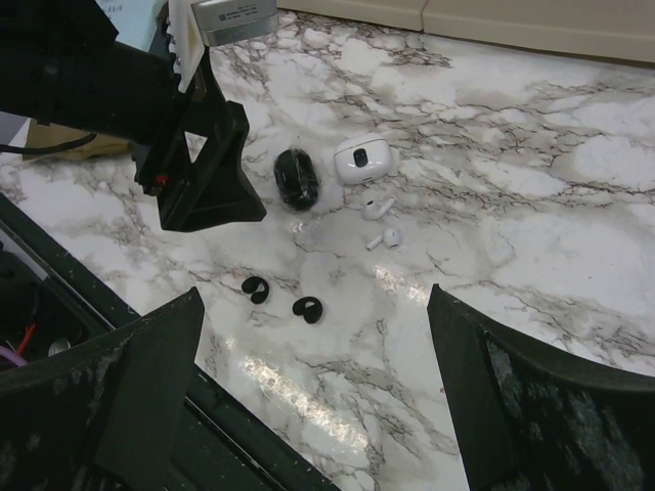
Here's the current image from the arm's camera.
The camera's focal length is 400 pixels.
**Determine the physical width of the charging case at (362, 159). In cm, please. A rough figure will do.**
5

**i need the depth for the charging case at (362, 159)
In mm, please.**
366

